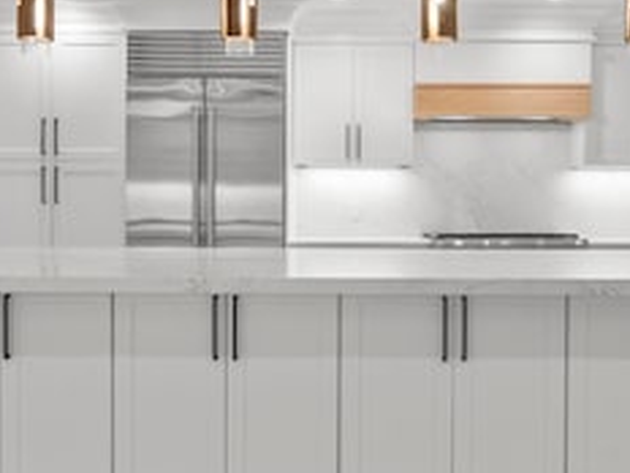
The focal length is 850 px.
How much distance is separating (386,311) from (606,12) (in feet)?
10.6

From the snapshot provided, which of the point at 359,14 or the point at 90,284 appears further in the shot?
the point at 359,14

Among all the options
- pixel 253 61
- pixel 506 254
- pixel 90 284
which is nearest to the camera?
pixel 90 284

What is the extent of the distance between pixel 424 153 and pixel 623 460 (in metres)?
3.16

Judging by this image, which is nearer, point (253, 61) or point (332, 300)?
point (332, 300)

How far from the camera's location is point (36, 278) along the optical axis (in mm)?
2593

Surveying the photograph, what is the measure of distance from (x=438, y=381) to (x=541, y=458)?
0.42 metres

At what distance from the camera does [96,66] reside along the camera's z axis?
5.15 metres

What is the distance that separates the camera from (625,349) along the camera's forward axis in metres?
2.73

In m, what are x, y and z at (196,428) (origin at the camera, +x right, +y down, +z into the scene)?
(-0.38, 0.63, 2.82)

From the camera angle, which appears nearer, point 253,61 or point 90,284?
point 90,284

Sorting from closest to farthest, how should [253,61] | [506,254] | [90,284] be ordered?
[90,284]
[506,254]
[253,61]

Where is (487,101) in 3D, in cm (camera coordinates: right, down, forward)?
(109, -84, 523)

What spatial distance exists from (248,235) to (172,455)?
2341 mm

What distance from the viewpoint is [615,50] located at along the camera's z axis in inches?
207

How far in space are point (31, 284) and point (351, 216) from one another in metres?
3.25

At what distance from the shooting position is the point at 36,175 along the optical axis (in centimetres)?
519

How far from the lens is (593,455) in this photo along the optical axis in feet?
9.02

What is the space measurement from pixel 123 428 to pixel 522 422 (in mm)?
1309

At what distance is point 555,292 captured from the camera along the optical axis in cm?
249

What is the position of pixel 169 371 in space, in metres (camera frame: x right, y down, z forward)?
(-0.47, 0.44, 2.81)

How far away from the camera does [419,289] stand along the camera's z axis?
251 centimetres

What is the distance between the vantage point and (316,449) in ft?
9.18
